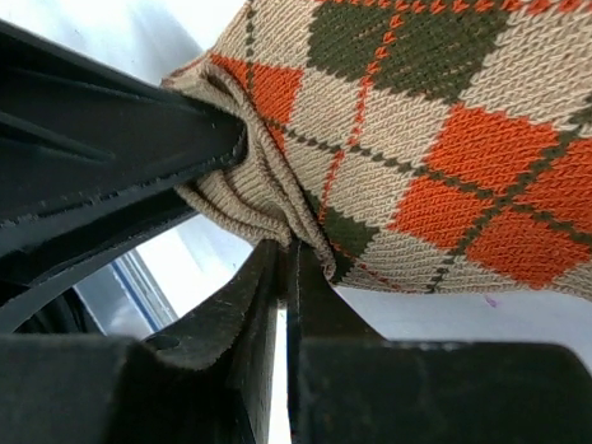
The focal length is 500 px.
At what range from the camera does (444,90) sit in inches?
3.27

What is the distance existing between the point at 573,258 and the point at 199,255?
7.65 inches

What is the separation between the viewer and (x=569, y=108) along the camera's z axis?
0.227ft

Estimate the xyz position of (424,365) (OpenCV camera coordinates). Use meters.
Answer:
(0.008, 0.009, 0.033)

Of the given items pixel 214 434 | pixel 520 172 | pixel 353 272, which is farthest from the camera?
pixel 353 272

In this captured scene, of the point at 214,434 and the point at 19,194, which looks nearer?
the point at 214,434

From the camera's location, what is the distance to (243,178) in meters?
0.14

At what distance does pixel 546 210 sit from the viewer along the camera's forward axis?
0.266 ft

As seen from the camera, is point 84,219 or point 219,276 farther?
point 219,276

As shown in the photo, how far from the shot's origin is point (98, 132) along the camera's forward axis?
12.5 cm

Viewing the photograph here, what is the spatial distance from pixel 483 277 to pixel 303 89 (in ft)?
0.18

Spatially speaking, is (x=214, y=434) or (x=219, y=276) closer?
(x=214, y=434)

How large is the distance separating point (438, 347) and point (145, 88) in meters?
0.12

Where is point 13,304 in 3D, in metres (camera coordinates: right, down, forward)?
(-0.080, 0.023, 0.145)

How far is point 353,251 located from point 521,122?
5.8 centimetres

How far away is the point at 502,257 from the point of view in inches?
3.70

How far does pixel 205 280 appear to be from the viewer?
0.870 feet

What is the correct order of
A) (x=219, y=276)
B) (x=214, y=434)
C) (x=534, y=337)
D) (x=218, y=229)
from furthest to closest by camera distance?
1. (x=219, y=276)
2. (x=218, y=229)
3. (x=534, y=337)
4. (x=214, y=434)

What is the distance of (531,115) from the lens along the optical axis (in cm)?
7.4

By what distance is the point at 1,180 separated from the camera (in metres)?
0.12

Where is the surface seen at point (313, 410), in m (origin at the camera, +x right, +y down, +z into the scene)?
(0.001, 0.012, 0.032)

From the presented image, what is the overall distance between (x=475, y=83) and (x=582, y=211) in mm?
26
